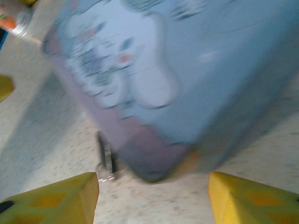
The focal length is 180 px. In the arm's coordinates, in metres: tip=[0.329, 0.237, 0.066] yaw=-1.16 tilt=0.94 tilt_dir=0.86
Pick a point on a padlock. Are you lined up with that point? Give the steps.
Padlock: pixel (105, 156)
Where the gripper would land if lowered straight down: (153, 181)
Error right in the image ≈ -0.089 m
Error up in the image ≈ 0.026 m
Image right, in the arm's axes = (cos(yaw), sin(yaw)) = (cos(-1.16), sin(-1.16)) = (0.399, -0.917)
Image up, in the arm's axes = (-sin(yaw), cos(yaw)) = (0.917, 0.399)
Move = error right * image right + error up * image up = -0.089 * (0.399, -0.917) + 0.026 * (0.917, 0.399) = (-0.012, 0.092) m
New position = tip + move = (0.329, 0.237) + (-0.012, 0.092) = (0.317, 0.329) m
Length of the move = sqrt((-0.012)^2 + 0.092^2) = 0.093 m
Lined up (within 0.02 m)? 0.093 >= 0.02, so no
